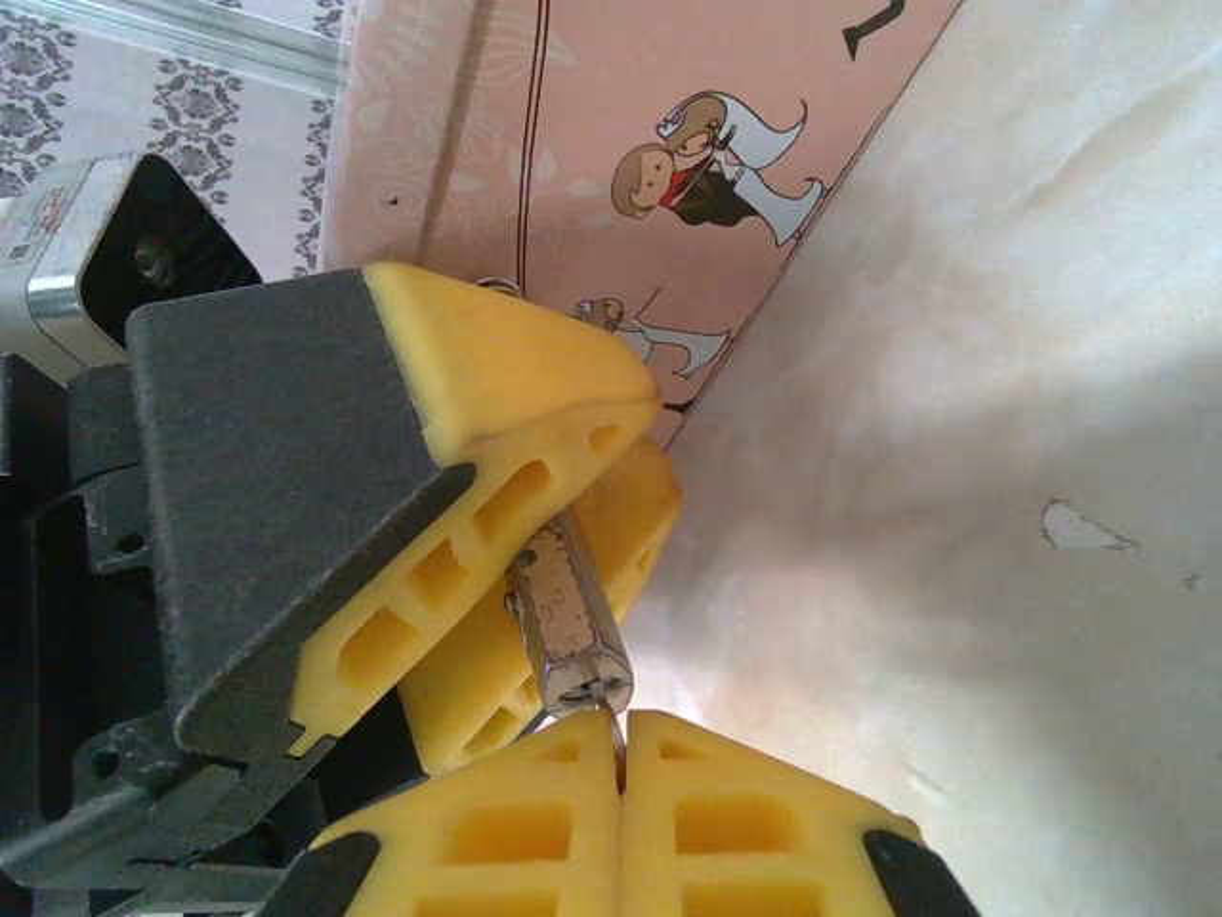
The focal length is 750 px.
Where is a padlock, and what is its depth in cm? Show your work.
Pixel: (569, 627)
Opposite edges: (538, 666), (622, 640)
Apparent size = √((622 - 538)² + (666 - 640)²) = 88 px
Real size ≈ 1.1 cm
Depth = focal length · real size / apparent size = 750 · 1.1 / 88 = 9.4 cm
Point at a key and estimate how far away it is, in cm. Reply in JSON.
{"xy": [615, 728], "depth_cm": 8.4}
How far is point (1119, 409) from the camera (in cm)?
8.7
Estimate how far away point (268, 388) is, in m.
0.088
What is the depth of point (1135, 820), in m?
0.081
